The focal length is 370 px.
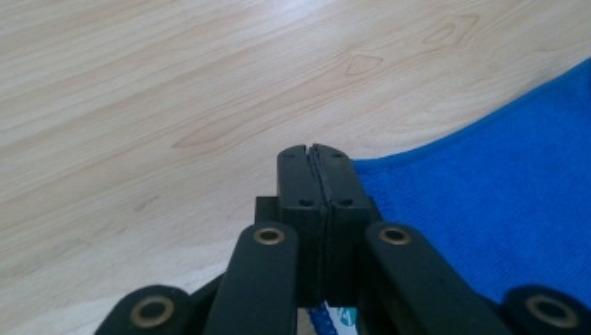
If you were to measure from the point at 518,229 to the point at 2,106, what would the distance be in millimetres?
313

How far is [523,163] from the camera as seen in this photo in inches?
9.29

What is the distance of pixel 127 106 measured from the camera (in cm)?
22.4

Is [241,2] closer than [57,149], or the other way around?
[57,149]

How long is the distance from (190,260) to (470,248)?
0.152 metres

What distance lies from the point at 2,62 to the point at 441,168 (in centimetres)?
28.9

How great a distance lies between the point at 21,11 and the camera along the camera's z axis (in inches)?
9.77

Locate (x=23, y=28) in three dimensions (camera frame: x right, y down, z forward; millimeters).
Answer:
(-189, -97, 241)

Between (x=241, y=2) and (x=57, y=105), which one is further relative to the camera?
(x=241, y=2)

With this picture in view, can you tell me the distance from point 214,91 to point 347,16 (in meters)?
0.122

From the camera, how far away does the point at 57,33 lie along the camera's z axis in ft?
0.796

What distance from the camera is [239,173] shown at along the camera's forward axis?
0.214 metres

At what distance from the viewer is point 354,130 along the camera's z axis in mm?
236

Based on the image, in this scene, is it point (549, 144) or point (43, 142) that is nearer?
point (43, 142)

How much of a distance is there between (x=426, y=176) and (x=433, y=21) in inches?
5.37

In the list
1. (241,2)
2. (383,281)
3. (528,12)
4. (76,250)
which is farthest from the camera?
(528,12)

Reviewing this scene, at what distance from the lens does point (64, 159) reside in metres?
0.204

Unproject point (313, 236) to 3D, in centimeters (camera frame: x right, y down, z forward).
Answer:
(0.4, 1.5, 8.1)

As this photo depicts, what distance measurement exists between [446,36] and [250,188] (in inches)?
7.56

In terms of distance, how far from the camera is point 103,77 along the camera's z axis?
23.2 centimetres

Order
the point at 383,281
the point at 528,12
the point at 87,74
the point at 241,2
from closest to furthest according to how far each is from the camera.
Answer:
the point at 383,281 < the point at 87,74 < the point at 241,2 < the point at 528,12

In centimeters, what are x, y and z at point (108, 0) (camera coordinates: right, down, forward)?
(-13.9, -12.4, 26.1)

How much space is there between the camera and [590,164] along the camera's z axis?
24.0cm
